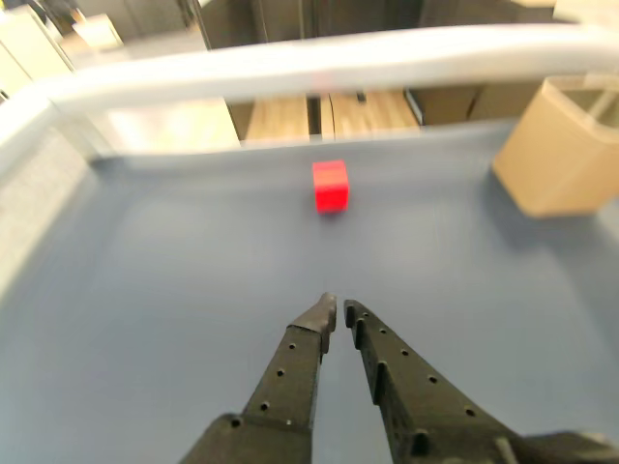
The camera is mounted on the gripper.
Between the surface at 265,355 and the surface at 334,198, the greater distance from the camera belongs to the surface at 334,198.
